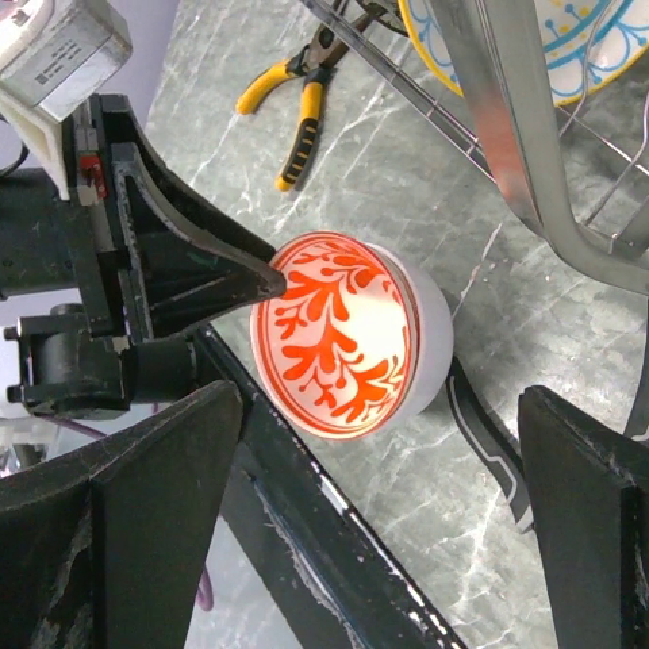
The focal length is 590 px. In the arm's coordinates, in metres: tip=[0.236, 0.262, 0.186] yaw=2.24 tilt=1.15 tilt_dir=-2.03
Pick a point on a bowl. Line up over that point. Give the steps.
Bowl: at (353, 337)
Spot straight below the gripper: (642, 388)
Error right in the picture: about -0.172 m
Error up in the picture: about 0.031 m
Picture right, in the arm's axes = (cos(yaw), sin(yaw)) = (cos(2.24), sin(2.24)) = (-0.620, 0.784)
Picture up, in the arm's axes = (-sin(yaw), cos(yaw)) = (-0.784, -0.620)
Move = error right * picture right + error up * picture up = -0.172 * (-0.620, 0.784) + 0.031 * (-0.784, -0.620) = (0.082, -0.154) m
Target = tip + move = (0.236, 0.262) + (0.082, -0.154) = (0.318, 0.108) m
Length of the move = sqrt(0.082^2 + (-0.154)^2) = 0.174 m
Lined up before moving (within 0.02 m)? 0.174 >= 0.02, so no
